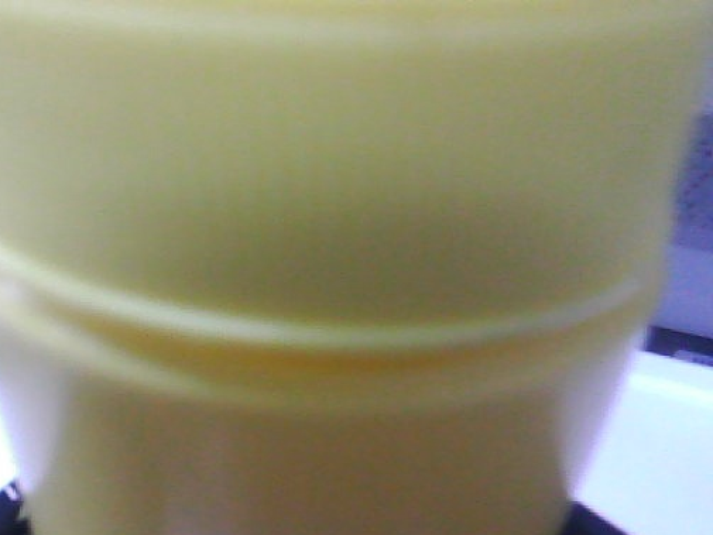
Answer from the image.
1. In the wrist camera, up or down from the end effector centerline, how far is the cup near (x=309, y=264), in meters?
Up: 0.031 m.
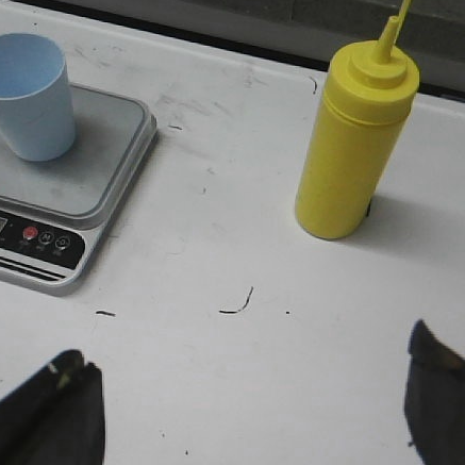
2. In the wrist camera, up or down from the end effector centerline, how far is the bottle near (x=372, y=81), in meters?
Up: 0.048 m.
